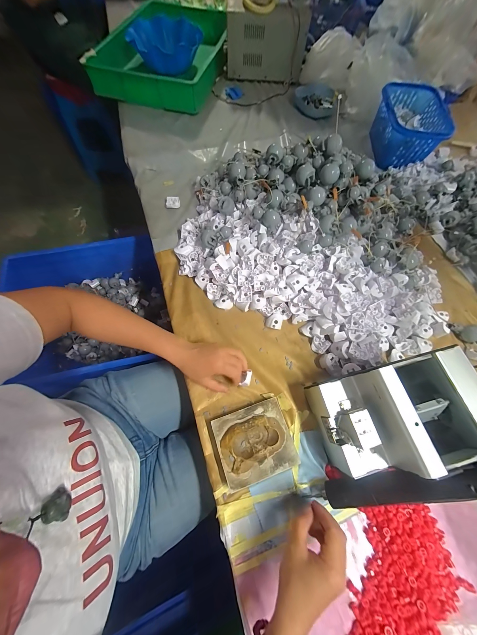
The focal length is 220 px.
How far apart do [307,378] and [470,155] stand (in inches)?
37.92

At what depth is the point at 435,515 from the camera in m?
0.349

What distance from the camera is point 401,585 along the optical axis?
0.309m

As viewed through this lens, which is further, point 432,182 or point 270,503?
point 432,182

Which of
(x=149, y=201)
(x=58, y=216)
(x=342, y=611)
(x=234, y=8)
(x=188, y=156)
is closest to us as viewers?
(x=342, y=611)

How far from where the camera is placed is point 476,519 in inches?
14.01

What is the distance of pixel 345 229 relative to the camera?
45.4 cm

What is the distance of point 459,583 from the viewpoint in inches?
12.69

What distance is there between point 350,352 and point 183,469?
1.249ft

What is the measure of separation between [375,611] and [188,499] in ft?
0.992

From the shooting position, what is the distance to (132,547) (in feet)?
1.262

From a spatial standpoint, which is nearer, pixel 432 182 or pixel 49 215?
pixel 432 182

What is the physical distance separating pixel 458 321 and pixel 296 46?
3.387 feet

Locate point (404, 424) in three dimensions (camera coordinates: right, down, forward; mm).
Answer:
(196, 126, 263)

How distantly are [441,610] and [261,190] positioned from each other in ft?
2.499

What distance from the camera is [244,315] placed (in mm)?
461

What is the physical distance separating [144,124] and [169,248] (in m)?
0.561

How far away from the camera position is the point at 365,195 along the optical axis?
0.478 meters

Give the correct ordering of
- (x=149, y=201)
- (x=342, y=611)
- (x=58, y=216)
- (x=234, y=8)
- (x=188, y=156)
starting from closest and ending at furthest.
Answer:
(x=342, y=611) → (x=149, y=201) → (x=188, y=156) → (x=234, y=8) → (x=58, y=216)

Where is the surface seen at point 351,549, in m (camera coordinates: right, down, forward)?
(0.167, 0.342, 0.328)

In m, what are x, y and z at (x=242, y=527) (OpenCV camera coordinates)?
(0.007, 0.314, 0.333)

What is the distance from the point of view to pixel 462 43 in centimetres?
73.5

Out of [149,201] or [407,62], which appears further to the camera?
[407,62]
